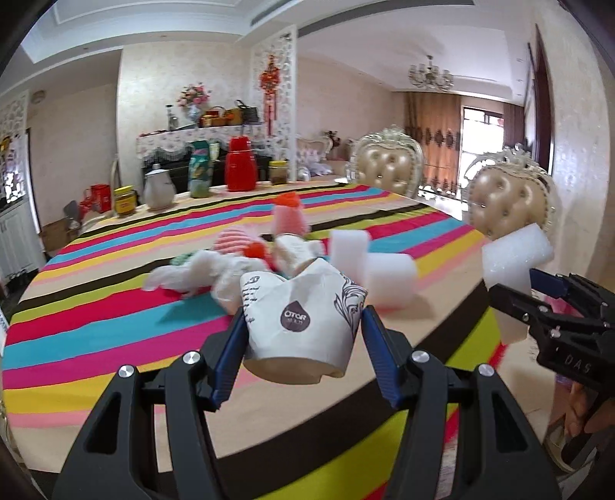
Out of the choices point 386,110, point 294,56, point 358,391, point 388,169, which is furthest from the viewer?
point 386,110

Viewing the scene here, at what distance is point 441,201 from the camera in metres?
4.322

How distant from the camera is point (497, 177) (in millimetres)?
802

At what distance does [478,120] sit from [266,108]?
449.9 cm

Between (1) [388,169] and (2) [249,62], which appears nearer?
(1) [388,169]

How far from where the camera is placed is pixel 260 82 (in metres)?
2.412

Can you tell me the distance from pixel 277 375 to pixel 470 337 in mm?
262

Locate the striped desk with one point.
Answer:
(96, 319)

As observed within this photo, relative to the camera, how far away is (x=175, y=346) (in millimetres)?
225

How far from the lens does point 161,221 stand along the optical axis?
62.2 cm

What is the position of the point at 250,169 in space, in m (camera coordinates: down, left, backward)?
(-0.355, 0.242, -0.941)

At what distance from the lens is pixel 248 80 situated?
2.545 m

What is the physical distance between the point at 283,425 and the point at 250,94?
3466mm

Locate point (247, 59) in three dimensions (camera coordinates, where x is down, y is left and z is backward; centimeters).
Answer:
(-268.2, 83.3, -238.3)

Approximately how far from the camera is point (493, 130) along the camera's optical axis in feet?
11.021

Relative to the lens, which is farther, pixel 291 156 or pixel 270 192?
pixel 291 156

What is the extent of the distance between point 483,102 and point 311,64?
3.755 meters

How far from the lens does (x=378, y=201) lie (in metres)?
0.821
